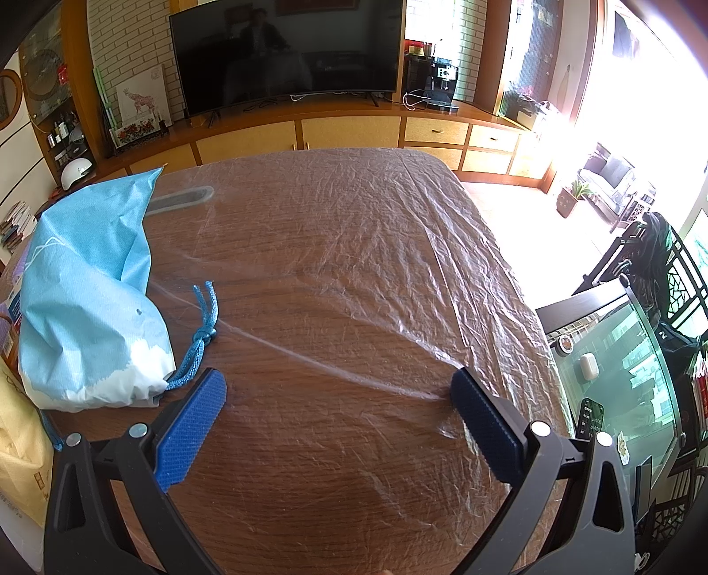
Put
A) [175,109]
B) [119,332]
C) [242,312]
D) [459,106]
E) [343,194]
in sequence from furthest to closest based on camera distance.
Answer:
[459,106] > [175,109] > [343,194] > [242,312] > [119,332]

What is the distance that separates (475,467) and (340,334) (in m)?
0.09

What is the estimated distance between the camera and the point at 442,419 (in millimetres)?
103

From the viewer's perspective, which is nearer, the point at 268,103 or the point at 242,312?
the point at 242,312

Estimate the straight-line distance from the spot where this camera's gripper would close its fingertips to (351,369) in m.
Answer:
0.01

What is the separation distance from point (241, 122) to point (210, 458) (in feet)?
5.01

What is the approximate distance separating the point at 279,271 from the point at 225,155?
4.810 feet

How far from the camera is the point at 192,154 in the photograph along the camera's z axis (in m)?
1.18

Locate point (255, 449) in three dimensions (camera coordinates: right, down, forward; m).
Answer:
(-0.036, 0.062, 0.096)

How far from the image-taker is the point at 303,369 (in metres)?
0.12

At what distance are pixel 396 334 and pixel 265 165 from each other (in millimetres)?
197

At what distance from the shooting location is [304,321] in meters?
0.13

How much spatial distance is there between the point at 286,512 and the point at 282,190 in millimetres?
206

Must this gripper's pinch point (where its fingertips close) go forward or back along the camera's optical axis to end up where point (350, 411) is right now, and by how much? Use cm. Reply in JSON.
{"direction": "back", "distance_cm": 2.2}

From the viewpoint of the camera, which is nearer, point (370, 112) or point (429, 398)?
point (429, 398)

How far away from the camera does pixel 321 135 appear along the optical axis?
127.9 centimetres

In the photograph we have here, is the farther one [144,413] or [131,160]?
[131,160]

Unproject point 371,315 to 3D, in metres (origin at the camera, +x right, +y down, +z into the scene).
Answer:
(0.015, 0.009, 0.134)

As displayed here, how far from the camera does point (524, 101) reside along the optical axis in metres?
1.25

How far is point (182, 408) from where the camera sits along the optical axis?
0.07 metres

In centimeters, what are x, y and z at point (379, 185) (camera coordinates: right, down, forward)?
(3.0, -8.9, 20.2)

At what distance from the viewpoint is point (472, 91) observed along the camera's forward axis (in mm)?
1508

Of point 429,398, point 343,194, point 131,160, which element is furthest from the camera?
point 131,160

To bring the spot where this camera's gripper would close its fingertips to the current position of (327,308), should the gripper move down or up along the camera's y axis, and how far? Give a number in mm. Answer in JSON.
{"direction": "up", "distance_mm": 31}

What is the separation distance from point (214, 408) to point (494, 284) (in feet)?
0.53

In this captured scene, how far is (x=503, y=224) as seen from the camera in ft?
4.50

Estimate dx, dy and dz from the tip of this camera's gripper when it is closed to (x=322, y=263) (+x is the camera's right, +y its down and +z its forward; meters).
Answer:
(-0.012, -0.056, 0.024)
